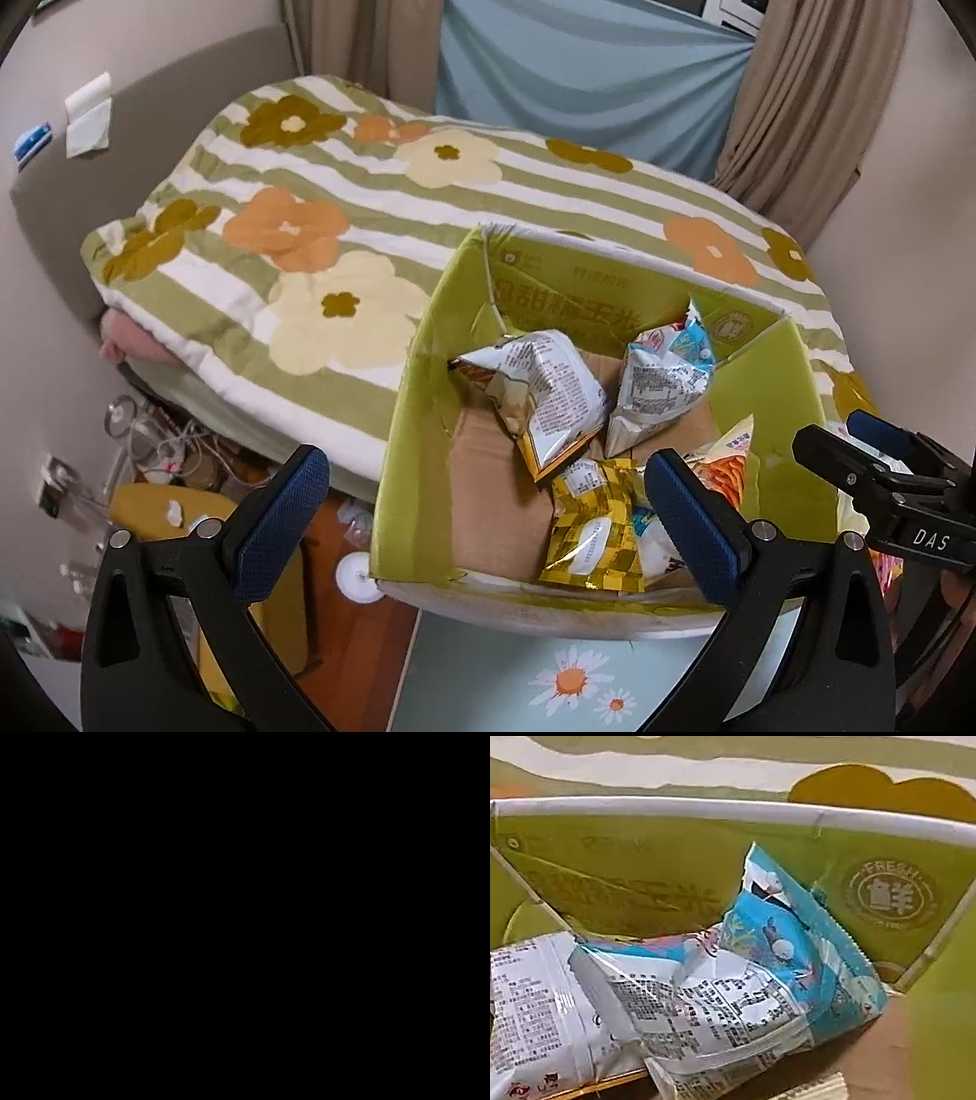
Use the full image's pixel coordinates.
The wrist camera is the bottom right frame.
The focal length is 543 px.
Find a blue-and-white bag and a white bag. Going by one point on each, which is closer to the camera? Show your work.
Blue-and-white bag: pixel (765, 972), depth ≈ 23.8 cm
White bag: pixel (546, 1023), depth ≈ 26.4 cm
Depths: 23.8 < 26.4
Answer: blue-and-white bag
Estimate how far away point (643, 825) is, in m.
0.258
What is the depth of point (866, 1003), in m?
0.270
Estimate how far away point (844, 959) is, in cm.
25.5
